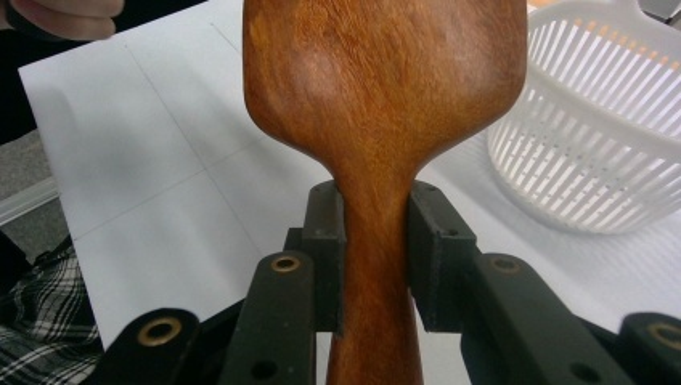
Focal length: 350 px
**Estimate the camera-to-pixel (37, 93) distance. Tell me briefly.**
Estimated at 35.0 cm.

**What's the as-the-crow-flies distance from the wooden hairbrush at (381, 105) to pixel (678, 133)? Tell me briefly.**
Straight line: 27.8 cm.

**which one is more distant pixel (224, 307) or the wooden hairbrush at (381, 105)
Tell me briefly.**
Pixel (224, 307) is the more distant one.

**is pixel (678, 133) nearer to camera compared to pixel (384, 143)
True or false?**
False.

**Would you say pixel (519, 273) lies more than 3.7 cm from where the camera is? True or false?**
True.

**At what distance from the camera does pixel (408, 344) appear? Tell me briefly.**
That's 8.6 cm.

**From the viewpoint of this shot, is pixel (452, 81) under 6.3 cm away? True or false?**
False.

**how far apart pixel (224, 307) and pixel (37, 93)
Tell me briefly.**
The distance is about 31.5 cm.

